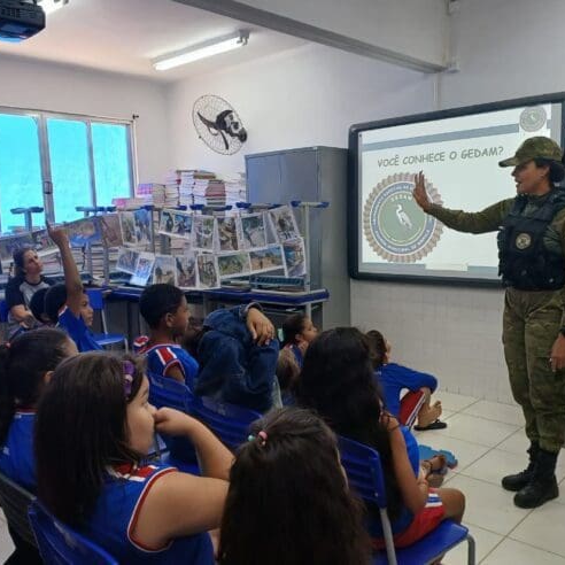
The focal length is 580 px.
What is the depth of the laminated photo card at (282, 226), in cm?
399.2
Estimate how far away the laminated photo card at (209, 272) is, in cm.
409.4
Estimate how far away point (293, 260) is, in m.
3.99
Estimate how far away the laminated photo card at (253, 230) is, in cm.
404.3
